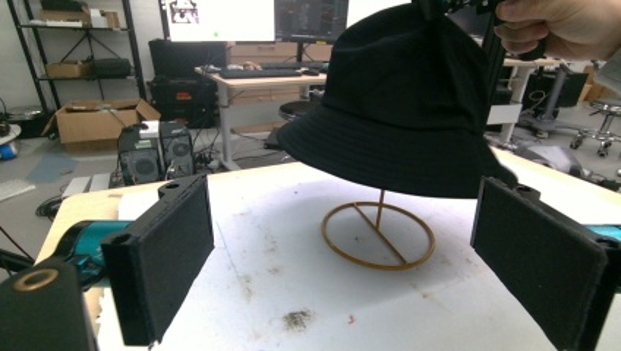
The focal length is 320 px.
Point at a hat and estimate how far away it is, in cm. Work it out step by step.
Location: (399, 95)
Edge pixels: (279, 139), (487, 89)
Size in the image = √((487 - 279)² + (139 - 89)²) = 214 px
Real size ≈ 21.9 cm
Depth = focal length × real size / size in the image = 320 × 21.9 / 214 = 32.7 cm
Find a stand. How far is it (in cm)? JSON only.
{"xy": [378, 234], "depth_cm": 45.4}
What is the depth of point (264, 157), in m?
2.42
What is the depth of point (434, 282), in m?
0.37
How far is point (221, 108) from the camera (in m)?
1.94
